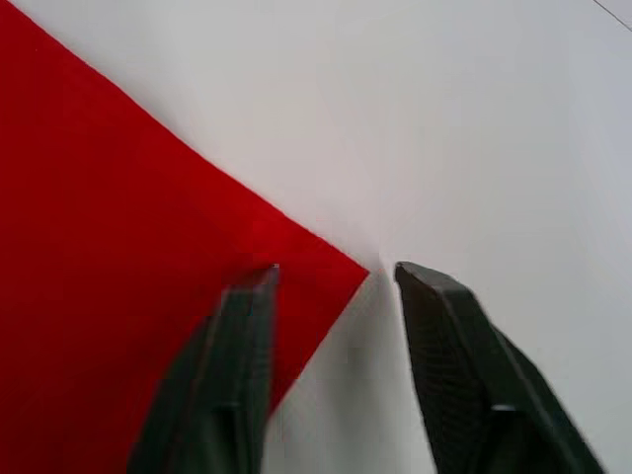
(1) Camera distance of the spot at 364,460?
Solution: Estimated at 0.091m.
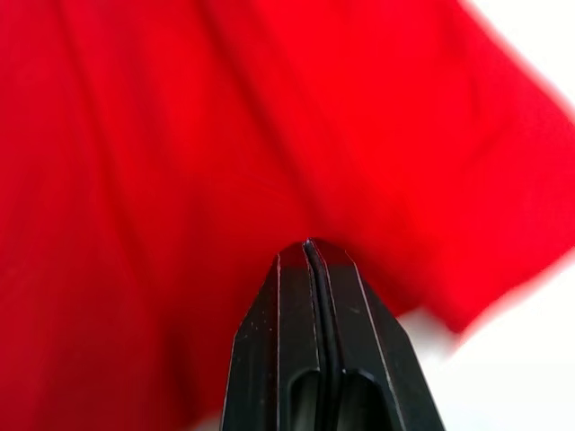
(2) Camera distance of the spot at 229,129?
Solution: Estimated at 0.107m.
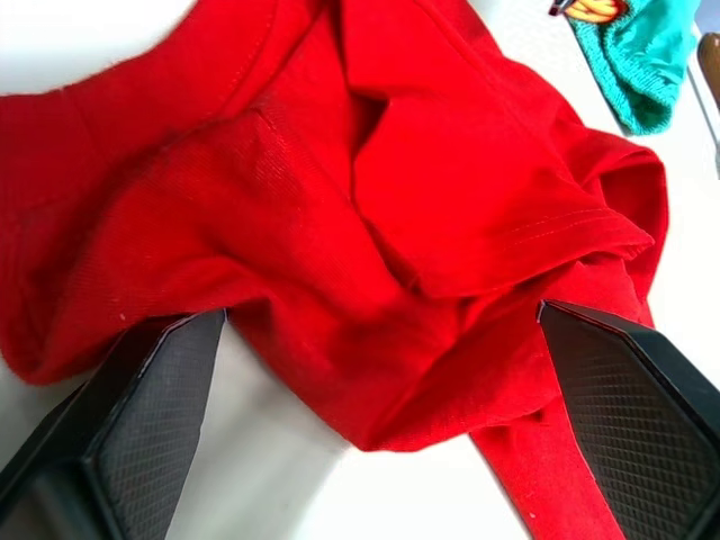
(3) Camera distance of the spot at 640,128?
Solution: Estimated at 0.324m.
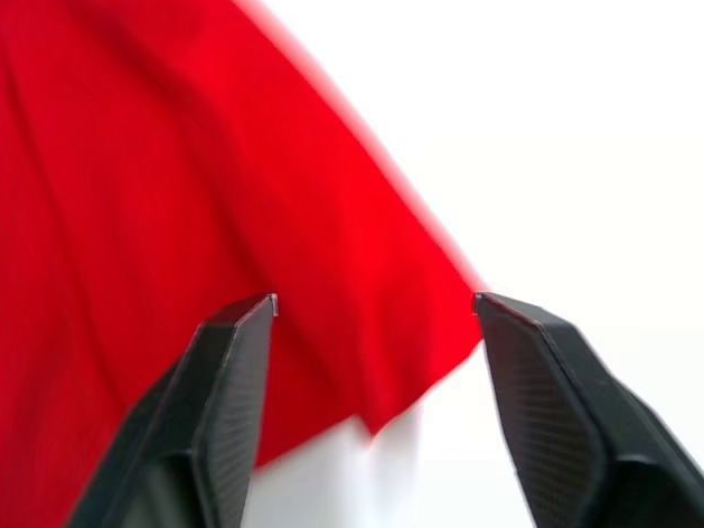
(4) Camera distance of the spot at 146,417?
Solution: Estimated at 0.061m.
